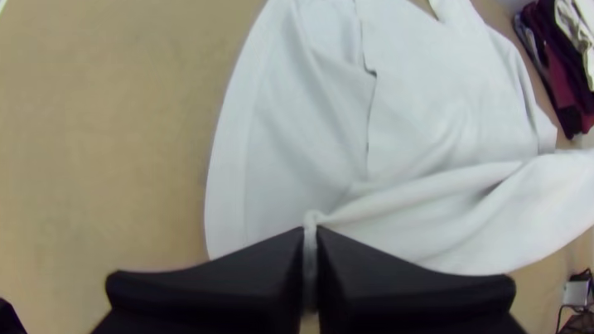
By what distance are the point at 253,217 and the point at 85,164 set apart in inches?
5.47

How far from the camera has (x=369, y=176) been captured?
0.24 m

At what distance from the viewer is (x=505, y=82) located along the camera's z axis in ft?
1.16

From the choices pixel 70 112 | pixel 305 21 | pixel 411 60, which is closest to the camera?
pixel 70 112

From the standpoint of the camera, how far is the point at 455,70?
0.32m

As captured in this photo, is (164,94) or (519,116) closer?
(164,94)

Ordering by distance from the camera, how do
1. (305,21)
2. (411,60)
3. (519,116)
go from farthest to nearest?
(519,116), (411,60), (305,21)

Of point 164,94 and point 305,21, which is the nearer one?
point 164,94

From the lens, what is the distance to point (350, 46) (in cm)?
27.0

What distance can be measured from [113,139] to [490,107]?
43.0 centimetres

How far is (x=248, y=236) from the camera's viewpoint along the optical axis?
0.669ft

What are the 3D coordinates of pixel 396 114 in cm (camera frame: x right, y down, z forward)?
(9.7, -5.1, 26.5)

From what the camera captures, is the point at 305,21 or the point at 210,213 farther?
the point at 305,21

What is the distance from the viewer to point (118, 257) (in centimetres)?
17.1

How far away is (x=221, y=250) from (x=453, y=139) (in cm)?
25.2

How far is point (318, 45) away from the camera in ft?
0.85

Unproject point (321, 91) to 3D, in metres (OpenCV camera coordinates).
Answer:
(0.022, -0.066, 0.246)

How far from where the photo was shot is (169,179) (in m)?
0.20

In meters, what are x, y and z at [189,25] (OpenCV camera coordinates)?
(-0.099, -0.127, 0.223)

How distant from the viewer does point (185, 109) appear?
8.21 inches

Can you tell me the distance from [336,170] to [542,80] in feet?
1.99

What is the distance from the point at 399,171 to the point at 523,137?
0.810 feet

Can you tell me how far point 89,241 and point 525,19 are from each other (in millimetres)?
787
